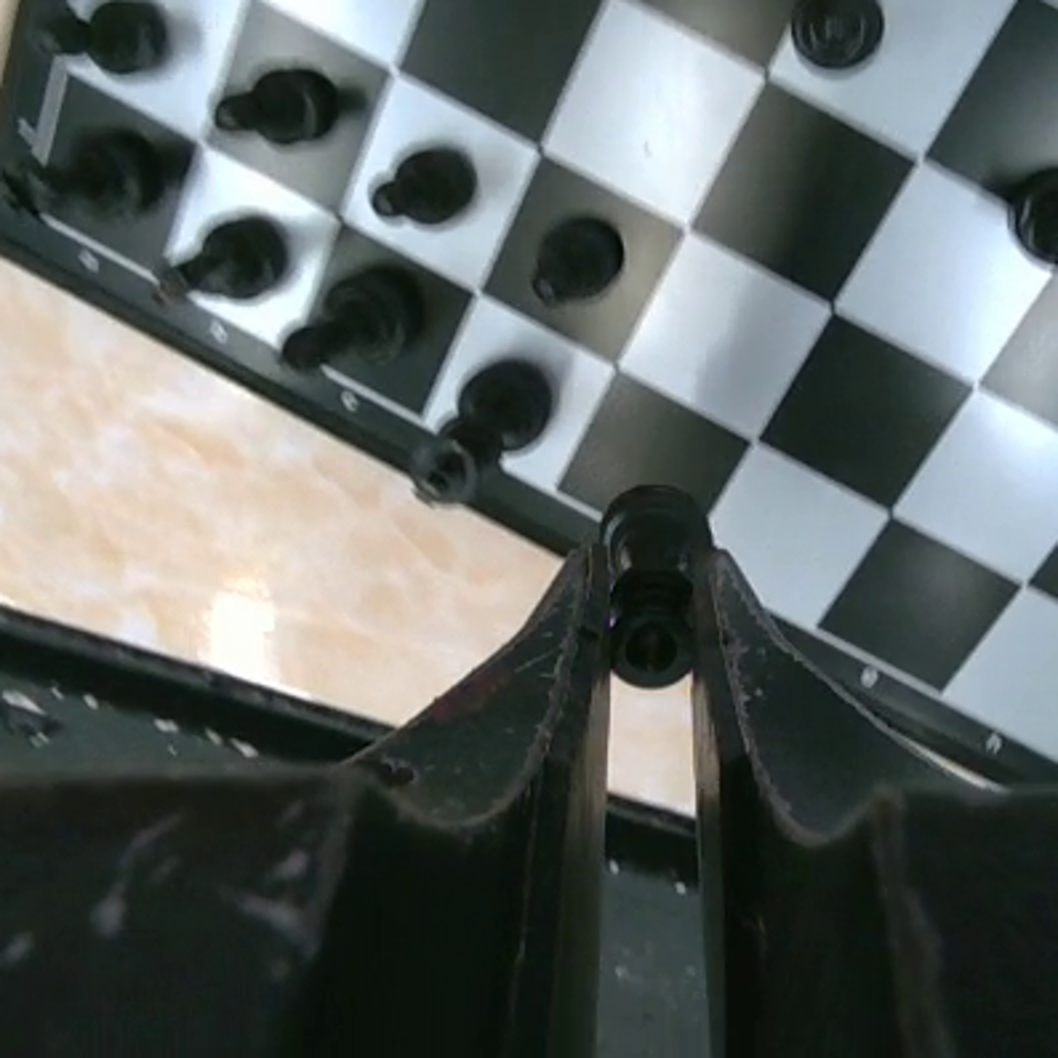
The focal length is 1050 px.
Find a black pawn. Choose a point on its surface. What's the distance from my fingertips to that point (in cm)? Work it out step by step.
Where the fingertips would meet: at (658, 569), depth ≈ 14.9 cm
Black pawn: at (582, 257), depth ≈ 20.0 cm
Forward = object depth - fingertip depth = 20.0 - 14.9 = 5.1 cm
Right of the fingertips ≈ -1.6 cm
Down from the fingertips ≈ -5.3 cm
Straight-line distance = √(forward² + right² + down²) = √(5.1² + (-1.6)² + (-5.3)²) = 7.5 cm
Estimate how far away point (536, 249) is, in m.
0.203
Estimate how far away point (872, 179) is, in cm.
19.0
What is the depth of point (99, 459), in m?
0.259
